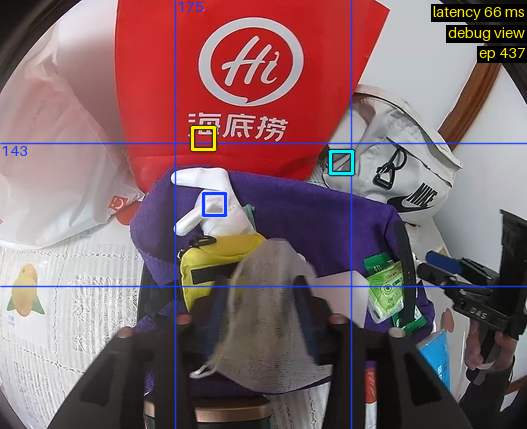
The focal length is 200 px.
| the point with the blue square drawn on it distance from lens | 0.171 m |
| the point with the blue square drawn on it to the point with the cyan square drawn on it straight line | 0.198 m |
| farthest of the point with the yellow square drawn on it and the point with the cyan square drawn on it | The point with the cyan square drawn on it |
